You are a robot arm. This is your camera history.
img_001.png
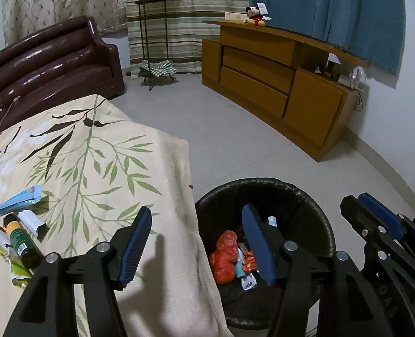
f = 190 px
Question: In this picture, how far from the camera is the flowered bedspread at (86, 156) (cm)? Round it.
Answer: 19 cm

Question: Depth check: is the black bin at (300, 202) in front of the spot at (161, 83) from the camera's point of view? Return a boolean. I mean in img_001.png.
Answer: true

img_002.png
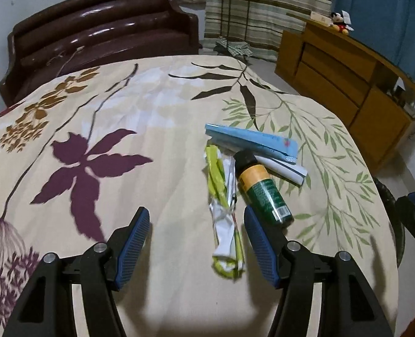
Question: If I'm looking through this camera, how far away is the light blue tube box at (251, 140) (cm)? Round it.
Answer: 16 cm

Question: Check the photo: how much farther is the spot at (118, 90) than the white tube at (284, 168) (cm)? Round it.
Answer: 10 cm

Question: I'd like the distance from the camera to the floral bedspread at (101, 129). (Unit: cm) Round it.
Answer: 18 cm

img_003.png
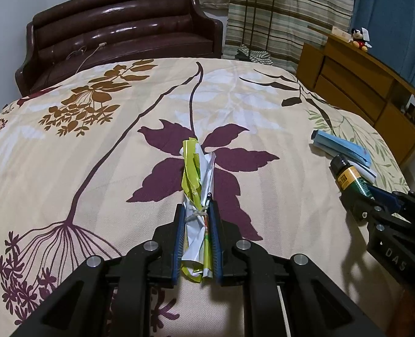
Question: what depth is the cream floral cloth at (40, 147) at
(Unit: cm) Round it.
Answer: 15 cm

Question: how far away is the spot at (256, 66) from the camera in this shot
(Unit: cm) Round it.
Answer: 37 cm

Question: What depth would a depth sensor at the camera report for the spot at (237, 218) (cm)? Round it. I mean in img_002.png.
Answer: 13 cm

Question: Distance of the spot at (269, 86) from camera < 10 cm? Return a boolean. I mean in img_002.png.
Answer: false

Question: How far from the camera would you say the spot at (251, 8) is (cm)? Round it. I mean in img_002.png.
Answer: 137 cm

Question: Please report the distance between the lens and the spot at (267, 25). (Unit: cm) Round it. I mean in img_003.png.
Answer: 148 cm

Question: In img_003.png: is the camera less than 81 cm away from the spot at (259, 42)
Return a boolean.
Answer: false

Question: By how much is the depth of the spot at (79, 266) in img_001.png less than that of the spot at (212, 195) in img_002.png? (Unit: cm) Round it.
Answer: 7 cm

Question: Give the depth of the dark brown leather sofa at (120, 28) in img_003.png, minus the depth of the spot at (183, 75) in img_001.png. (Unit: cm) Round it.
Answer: -69 cm

